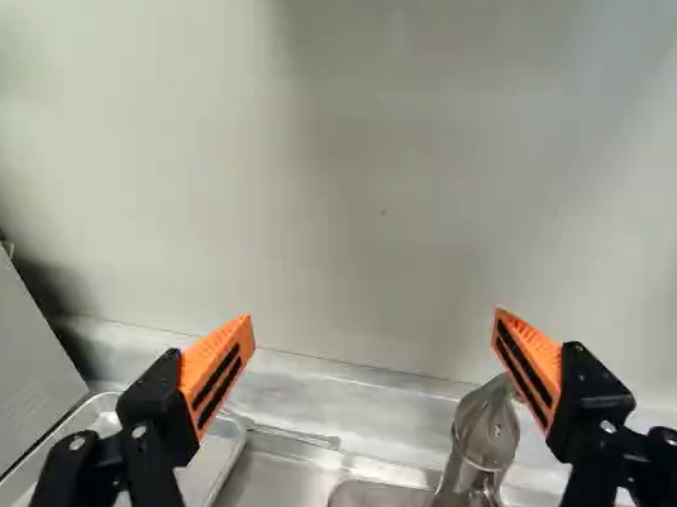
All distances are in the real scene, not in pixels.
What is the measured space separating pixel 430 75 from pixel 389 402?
1.120 feet

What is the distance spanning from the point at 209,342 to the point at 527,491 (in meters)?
0.40

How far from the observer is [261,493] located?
1.149ft

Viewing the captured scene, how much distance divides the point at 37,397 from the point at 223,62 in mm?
428

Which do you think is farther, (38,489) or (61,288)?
(61,288)

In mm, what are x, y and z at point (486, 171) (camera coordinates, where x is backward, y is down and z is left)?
(-232, -66, -119)

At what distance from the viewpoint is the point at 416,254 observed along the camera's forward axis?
285 mm

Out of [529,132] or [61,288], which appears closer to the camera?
[529,132]

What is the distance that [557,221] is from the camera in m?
0.23

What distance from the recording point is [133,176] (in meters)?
0.33

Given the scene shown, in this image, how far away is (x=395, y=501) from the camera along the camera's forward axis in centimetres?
32.3

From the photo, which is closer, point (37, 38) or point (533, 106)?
point (533, 106)

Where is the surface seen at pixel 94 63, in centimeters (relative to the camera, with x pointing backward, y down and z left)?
(-28.4, -16.8, 21.4)

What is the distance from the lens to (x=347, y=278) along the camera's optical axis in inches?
12.65

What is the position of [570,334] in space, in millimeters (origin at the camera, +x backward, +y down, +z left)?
(-279, 81, -230)

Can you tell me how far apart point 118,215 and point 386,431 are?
40.6 cm

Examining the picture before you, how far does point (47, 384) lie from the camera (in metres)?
0.39

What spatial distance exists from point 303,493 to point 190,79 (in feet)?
1.42

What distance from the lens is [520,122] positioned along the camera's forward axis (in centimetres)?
21.0

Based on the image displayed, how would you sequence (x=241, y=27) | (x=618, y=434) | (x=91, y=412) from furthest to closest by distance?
1. (x=91, y=412)
2. (x=241, y=27)
3. (x=618, y=434)

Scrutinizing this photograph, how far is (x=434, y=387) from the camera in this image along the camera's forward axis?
34.8 cm

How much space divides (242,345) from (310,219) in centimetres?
15.0

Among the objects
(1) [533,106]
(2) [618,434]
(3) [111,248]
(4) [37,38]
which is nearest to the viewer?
(2) [618,434]
